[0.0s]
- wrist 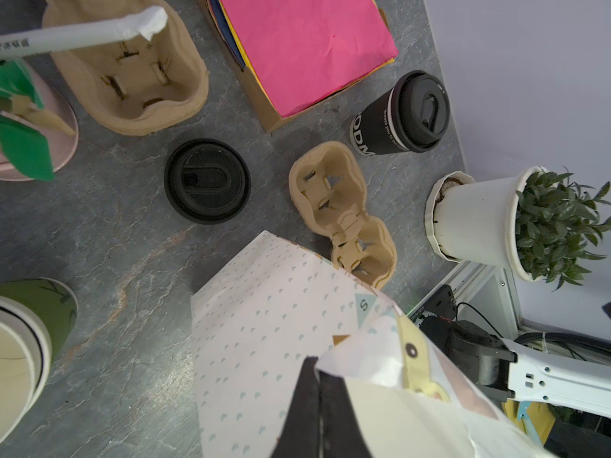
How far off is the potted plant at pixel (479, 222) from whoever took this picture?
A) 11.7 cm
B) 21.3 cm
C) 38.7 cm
C
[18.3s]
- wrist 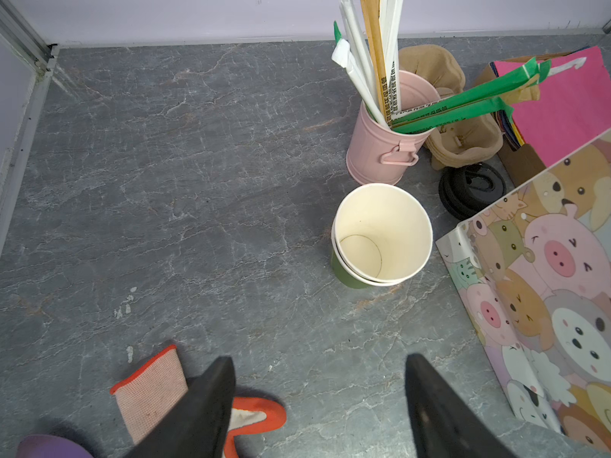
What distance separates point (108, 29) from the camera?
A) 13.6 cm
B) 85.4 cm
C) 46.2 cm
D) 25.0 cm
C
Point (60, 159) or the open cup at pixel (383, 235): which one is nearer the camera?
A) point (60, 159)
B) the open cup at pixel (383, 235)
B
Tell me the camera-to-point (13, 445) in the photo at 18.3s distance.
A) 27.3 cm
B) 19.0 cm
A
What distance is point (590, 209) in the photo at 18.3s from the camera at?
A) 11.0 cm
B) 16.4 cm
B
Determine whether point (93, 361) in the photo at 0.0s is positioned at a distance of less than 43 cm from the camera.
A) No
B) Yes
B
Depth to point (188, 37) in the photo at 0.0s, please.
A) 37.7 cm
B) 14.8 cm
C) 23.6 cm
C
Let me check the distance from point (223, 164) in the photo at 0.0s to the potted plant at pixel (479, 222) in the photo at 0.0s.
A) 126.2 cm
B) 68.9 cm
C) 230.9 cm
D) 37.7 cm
D
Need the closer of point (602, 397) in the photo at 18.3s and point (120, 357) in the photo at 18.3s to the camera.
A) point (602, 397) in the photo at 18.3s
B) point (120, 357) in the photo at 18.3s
A
